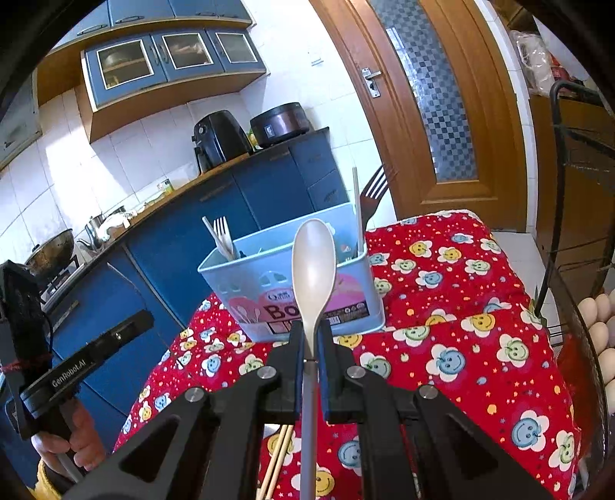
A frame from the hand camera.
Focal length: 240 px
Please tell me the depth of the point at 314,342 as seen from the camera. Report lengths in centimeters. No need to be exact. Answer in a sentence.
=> The point at 314,342 lies at roughly 11 cm from the camera.
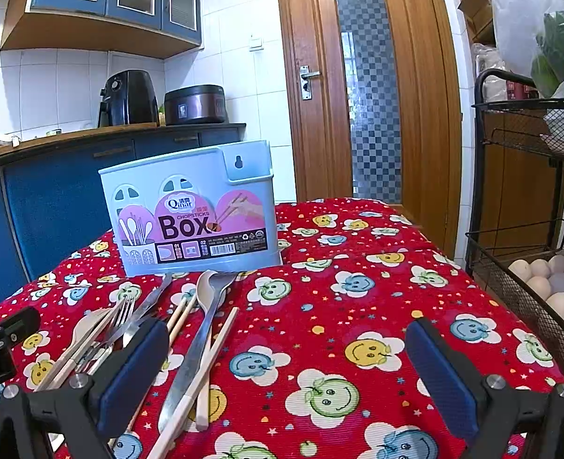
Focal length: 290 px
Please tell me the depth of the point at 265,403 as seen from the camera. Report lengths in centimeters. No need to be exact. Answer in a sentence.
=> The point at 265,403 lies at roughly 14 cm from the camera.
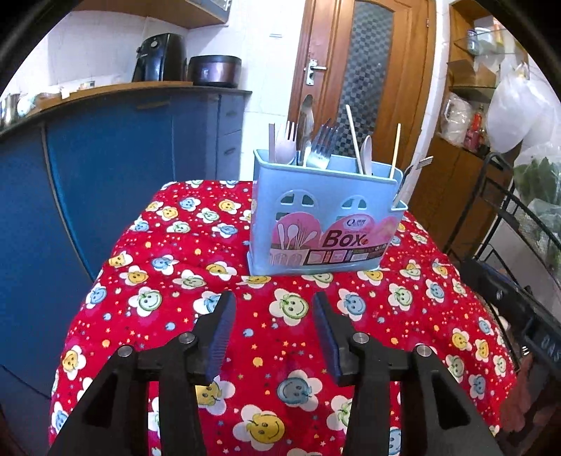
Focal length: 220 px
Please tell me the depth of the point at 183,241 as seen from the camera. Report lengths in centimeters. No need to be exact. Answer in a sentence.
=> The point at 183,241 lies at roughly 29 cm from the camera.
